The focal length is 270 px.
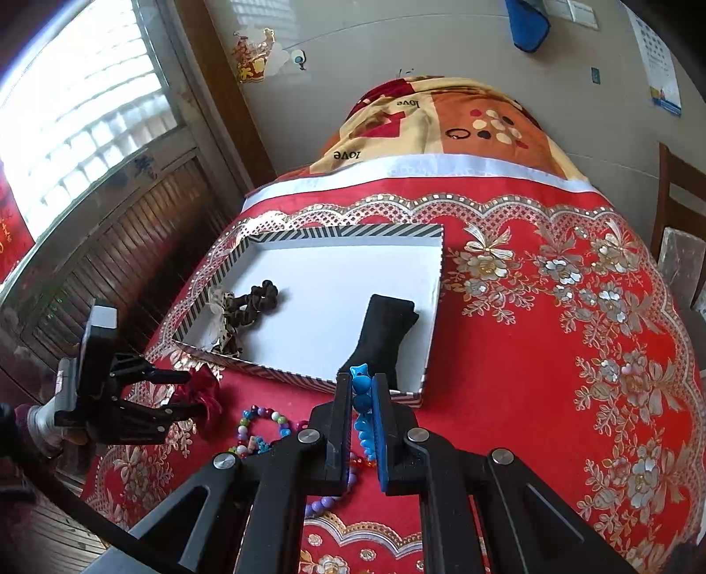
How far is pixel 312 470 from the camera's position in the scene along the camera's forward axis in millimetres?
65

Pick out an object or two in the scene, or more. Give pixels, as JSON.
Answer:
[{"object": "blue bead bracelet", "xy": [362, 419]}, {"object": "wooden chair", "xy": [679, 238]}]

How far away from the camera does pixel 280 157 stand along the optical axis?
2.524ft

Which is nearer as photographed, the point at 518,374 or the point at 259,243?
the point at 518,374

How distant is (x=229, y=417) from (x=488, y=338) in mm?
284

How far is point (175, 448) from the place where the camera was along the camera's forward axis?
0.800ft

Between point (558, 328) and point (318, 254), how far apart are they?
336mm

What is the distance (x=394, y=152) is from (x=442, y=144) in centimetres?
9.1

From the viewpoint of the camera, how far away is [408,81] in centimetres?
48.2

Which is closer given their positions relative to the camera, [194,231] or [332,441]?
[332,441]

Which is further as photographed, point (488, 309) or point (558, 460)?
point (488, 309)

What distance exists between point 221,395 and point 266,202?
38.3cm

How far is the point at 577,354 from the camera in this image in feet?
0.666

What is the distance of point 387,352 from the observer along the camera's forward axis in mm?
233

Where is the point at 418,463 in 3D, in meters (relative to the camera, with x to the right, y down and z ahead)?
(0.018, 0.042, 0.066)

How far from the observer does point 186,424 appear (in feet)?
0.861

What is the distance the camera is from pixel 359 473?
196 mm

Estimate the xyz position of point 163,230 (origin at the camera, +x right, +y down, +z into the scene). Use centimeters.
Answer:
(-46.2, -19.8, 51.5)
